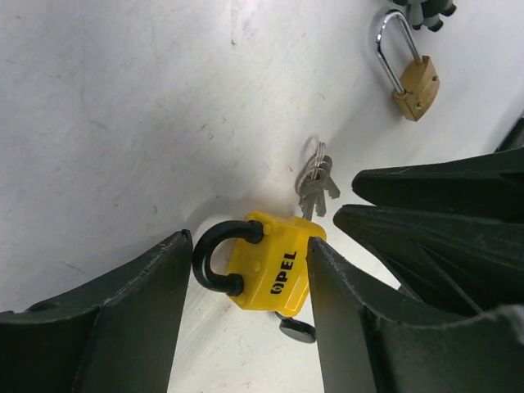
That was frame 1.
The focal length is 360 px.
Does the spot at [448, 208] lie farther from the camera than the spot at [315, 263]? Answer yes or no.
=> Yes.
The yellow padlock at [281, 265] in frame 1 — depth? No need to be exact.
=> 0.16 m.
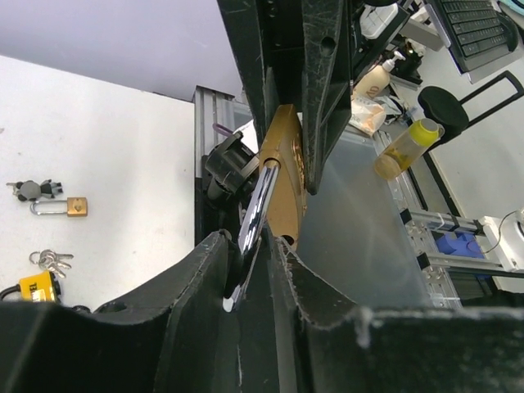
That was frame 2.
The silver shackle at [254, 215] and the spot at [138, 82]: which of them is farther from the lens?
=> The spot at [138, 82].
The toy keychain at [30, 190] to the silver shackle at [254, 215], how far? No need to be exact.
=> 0.49 m.
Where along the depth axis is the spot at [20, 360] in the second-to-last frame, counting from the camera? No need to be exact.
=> 0.05 m.
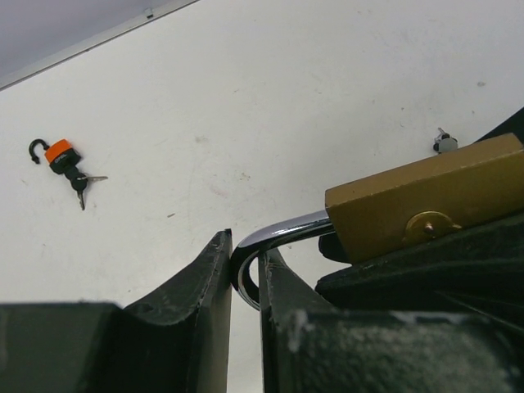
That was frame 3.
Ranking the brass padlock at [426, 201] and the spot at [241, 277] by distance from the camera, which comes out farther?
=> The spot at [241, 277].
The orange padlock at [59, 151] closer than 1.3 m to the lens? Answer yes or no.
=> Yes.
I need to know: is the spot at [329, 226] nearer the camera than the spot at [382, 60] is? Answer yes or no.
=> Yes.
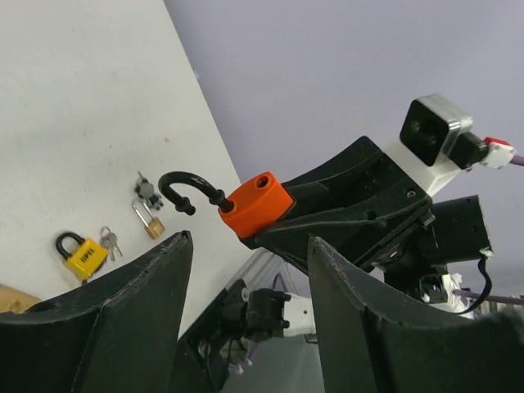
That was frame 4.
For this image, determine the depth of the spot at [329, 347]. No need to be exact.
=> 0.10 m.
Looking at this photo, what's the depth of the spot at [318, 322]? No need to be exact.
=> 0.12 m.
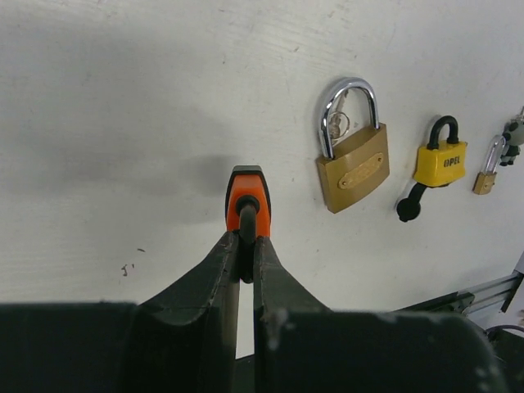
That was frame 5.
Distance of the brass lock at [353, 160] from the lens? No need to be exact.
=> 0.27 m.
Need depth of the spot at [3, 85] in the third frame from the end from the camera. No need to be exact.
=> 0.63 m.
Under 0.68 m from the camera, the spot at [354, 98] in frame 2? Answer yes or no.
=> No.
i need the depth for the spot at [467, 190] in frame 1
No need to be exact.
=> 0.15 m.
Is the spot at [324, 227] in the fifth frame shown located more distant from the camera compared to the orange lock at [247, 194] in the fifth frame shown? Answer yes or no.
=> Yes.
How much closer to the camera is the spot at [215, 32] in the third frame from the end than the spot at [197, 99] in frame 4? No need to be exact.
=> 0.18 m.
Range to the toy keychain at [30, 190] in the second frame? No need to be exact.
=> 0.51 m.
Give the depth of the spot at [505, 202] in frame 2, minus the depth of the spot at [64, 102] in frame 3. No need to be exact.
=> 1.52 m.
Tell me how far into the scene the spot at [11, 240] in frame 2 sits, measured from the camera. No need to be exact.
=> 0.47 m.
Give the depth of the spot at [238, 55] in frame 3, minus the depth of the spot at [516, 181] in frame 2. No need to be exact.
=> -1.49 m.
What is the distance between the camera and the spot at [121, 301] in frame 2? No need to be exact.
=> 0.08 m.
